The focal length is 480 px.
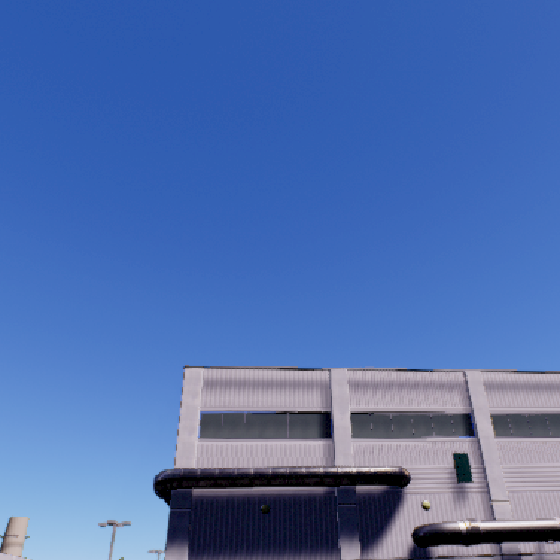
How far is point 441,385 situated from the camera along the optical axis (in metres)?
26.2

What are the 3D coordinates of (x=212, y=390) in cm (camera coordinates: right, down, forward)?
(-359, 642, 2555)

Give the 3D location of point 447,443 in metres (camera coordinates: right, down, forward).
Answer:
(9.13, 9.16, 24.08)

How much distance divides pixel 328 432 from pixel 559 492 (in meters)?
12.7

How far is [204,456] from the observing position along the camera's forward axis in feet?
76.6

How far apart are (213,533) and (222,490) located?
2.01 m

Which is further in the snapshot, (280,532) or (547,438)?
(547,438)

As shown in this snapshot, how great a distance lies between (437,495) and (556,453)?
7520 millimetres

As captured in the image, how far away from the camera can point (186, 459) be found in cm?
2303

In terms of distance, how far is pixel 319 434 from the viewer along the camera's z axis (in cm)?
2434

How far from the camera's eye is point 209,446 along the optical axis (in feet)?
77.7

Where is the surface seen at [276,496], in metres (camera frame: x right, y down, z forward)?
(-0.16, 10.99, 22.19)

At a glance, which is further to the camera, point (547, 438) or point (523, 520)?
point (547, 438)

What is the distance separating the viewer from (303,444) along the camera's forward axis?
78.2 ft

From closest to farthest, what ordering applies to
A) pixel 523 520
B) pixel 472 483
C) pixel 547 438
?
pixel 523 520 → pixel 472 483 → pixel 547 438

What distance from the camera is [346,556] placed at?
802 inches

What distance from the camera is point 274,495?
72.9ft

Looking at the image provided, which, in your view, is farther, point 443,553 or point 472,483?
point 472,483

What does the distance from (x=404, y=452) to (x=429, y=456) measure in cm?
138

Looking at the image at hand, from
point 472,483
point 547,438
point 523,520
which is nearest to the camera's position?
point 523,520

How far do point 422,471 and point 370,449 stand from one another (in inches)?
116

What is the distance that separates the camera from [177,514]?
21.4 meters

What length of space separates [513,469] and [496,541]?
4525 millimetres
